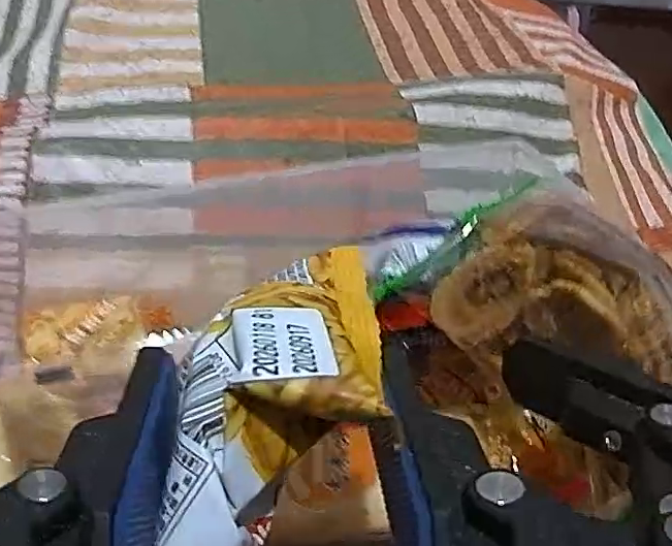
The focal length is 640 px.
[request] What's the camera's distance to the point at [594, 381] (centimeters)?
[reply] 12.5
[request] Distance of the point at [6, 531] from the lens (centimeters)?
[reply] 6.6
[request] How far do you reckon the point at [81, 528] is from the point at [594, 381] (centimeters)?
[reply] 10.1
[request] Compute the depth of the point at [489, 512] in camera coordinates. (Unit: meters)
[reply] 0.075
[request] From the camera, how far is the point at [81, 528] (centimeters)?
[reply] 7.2
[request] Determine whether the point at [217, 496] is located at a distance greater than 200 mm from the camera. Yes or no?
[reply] no
